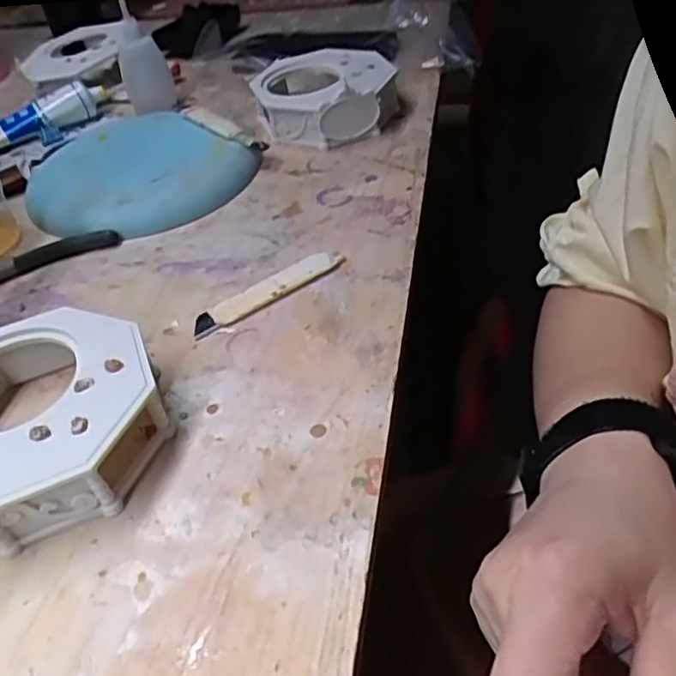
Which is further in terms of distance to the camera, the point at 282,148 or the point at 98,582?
the point at 282,148

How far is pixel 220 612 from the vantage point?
0.245 m

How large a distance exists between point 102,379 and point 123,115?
41.3 centimetres

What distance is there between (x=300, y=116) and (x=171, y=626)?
384 mm

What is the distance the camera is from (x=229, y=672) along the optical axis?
229 mm

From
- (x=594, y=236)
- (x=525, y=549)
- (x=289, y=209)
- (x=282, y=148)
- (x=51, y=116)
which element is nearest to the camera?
(x=525, y=549)

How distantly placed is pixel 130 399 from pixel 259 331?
0.321 ft

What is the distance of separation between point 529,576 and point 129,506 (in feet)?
0.587

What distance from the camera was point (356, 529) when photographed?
0.866 ft

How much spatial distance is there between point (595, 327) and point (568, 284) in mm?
44

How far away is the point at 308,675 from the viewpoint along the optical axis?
22.5cm

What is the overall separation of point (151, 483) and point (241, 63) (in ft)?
1.568

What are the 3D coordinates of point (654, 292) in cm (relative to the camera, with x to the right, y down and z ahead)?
(15.9, -2.3, 31.7)

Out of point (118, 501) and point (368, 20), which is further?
point (368, 20)

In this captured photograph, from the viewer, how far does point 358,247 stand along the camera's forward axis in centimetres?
41.0

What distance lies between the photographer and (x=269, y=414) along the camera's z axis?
31.4cm

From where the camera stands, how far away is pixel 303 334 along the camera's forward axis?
355mm

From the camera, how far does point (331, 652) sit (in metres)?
0.230

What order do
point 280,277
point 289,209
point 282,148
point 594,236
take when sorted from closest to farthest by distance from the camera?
point 594,236 < point 280,277 < point 289,209 < point 282,148

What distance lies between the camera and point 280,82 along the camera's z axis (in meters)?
0.557

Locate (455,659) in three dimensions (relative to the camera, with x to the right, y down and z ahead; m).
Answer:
(0.074, 0.204, 0.400)

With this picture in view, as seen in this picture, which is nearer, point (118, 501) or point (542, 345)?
point (118, 501)

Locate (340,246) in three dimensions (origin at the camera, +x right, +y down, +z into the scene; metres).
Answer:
(0.001, -0.059, 0.410)
